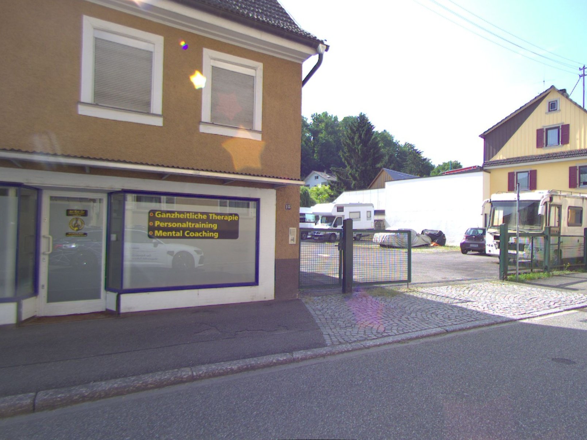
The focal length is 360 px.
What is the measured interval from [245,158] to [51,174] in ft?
10.4

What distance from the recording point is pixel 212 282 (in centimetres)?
704

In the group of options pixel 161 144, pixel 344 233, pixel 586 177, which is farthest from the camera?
pixel 586 177

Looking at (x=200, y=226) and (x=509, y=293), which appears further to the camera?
(x=509, y=293)

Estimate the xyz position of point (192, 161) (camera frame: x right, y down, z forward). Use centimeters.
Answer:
(-187, -105, 691)

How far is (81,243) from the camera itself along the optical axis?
656 cm

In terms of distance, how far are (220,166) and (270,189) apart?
1104mm

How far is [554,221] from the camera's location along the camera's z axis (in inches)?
557

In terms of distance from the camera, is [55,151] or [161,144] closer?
[55,151]

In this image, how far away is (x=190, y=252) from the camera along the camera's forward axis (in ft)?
22.5

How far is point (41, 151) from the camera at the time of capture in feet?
19.2

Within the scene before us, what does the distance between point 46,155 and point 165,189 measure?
1.88 m

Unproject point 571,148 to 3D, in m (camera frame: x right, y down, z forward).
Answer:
(17.35, -4.28, 21.41)

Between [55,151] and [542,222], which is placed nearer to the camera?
[55,151]

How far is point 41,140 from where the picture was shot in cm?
582

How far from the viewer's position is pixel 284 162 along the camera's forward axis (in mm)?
7827

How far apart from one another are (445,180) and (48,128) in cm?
2587

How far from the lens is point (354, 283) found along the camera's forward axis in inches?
361

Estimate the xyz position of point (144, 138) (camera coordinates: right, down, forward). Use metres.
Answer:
(-2.59, -1.37, 6.54)

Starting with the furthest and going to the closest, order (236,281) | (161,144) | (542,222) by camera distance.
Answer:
1. (542,222)
2. (236,281)
3. (161,144)

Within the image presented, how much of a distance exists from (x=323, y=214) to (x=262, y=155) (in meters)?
21.6

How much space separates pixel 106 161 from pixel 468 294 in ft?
26.3

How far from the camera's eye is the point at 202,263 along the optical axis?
7031 millimetres
